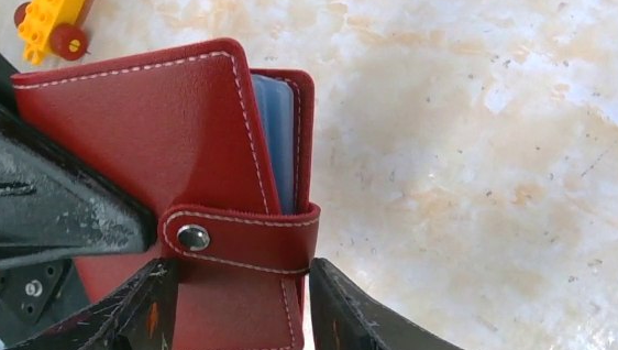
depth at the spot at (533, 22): 28.1 cm
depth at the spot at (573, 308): 26.5 cm
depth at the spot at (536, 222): 27.3 cm
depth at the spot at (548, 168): 27.3 cm
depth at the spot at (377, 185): 29.9 cm
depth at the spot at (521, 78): 28.0 cm
